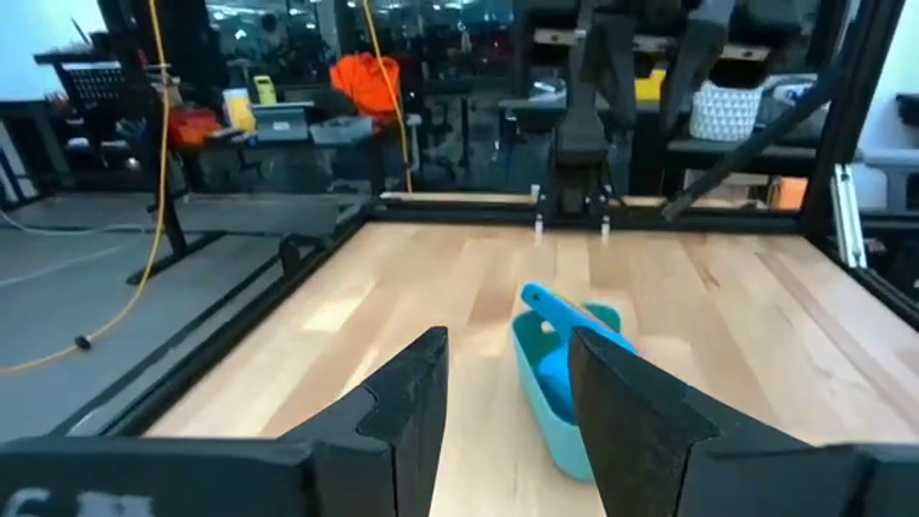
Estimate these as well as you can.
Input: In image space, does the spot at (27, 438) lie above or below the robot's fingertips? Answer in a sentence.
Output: The spot at (27, 438) appears below the robot's fingertips in the photo.
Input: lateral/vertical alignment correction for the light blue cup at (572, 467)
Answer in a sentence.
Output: Depth aside, aligning with the light blue cup at (572, 467) needs a move of 6.5 centimeters right and 18.9 centimeters down.
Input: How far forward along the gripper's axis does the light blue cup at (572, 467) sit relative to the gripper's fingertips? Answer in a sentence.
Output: In the gripper's forward direction, the gap from the tips to the light blue cup at (572, 467) measures 15.9 centimeters.
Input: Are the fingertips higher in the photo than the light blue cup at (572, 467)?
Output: Yes.
